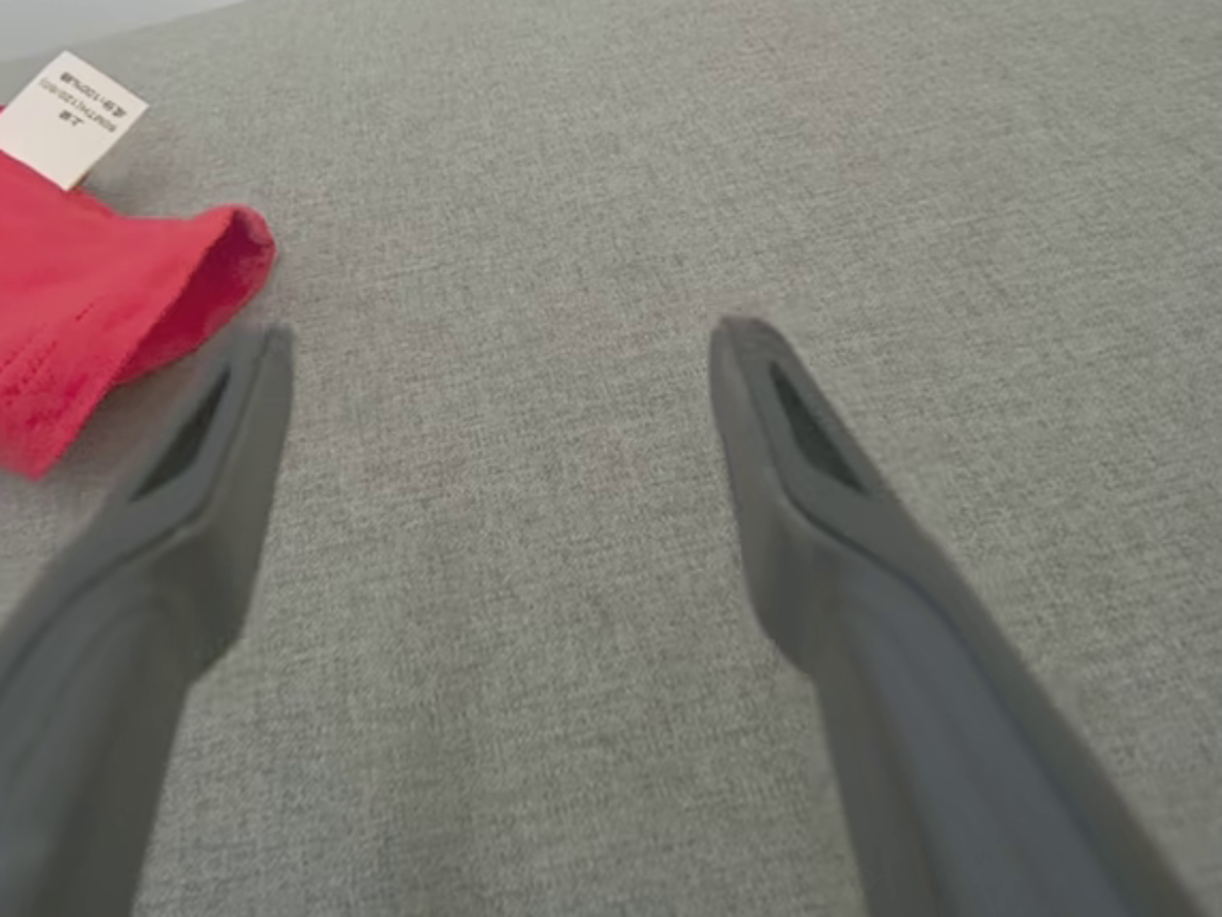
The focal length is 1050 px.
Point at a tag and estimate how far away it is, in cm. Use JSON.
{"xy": [75, 110], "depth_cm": 25.8}
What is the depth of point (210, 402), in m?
0.100
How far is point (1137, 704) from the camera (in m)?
0.151
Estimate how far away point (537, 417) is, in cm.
20.4
